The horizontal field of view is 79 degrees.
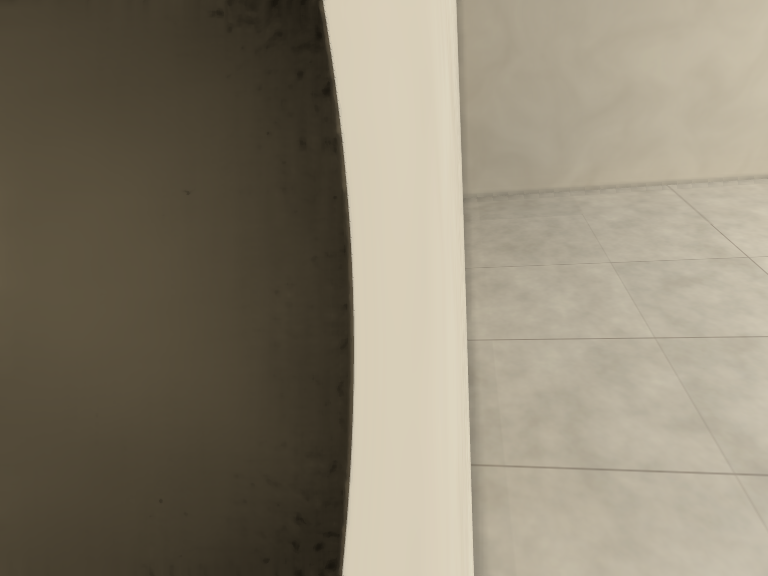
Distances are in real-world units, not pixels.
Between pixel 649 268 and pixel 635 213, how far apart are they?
661mm

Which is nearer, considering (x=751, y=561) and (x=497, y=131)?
(x=751, y=561)

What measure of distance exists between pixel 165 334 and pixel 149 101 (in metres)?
0.080

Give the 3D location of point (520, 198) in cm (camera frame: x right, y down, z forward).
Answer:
(91.6, -60.0, 309.9)

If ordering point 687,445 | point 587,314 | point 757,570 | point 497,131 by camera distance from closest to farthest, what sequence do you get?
point 757,570
point 687,445
point 587,314
point 497,131

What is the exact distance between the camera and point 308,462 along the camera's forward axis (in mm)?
301

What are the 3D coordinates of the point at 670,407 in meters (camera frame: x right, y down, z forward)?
(0.908, 0.379, 1.465)

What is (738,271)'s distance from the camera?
6.771 ft

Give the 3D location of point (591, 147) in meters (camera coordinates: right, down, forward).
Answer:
(1.319, -0.893, 2.937)

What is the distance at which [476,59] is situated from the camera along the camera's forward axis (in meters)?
2.765

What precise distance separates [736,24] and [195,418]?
11.162 ft

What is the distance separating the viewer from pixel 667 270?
2139 mm

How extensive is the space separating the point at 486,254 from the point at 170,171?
240.1cm

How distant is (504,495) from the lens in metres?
1.275

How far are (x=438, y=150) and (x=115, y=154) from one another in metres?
0.105

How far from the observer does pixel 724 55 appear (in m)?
2.589

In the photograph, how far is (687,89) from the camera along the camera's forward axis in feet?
8.857

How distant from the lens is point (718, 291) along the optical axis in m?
1.955

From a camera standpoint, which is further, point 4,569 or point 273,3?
point 273,3

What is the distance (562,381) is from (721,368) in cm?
53.4

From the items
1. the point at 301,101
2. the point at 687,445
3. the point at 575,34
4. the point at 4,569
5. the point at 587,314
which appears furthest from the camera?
the point at 575,34

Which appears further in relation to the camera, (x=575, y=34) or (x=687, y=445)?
(x=575, y=34)

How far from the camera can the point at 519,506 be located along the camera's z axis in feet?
4.078
